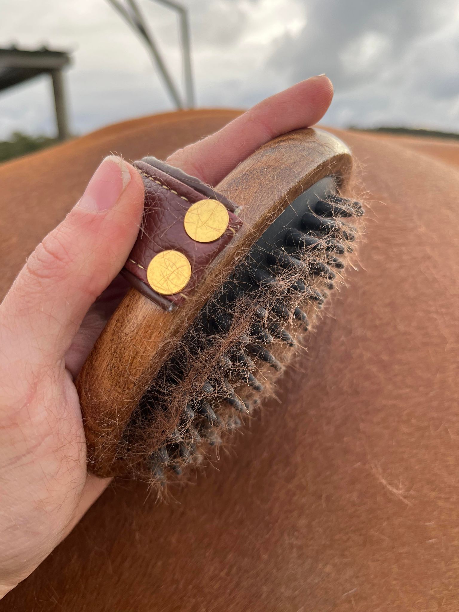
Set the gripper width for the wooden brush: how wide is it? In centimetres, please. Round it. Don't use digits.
Six centimetres.

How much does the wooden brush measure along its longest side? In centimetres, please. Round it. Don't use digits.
Thirteen centimetres.

